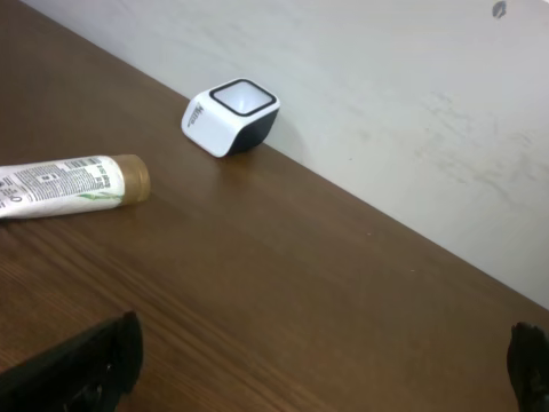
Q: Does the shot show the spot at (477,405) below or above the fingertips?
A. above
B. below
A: B
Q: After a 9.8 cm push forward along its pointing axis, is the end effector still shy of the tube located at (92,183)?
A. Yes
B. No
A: A
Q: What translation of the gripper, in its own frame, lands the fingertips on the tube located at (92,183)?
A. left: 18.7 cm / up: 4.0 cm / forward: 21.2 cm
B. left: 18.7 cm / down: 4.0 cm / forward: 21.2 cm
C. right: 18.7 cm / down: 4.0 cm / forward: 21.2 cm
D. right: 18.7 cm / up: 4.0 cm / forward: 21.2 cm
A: B
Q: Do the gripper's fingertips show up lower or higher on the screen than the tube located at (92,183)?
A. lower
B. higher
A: A
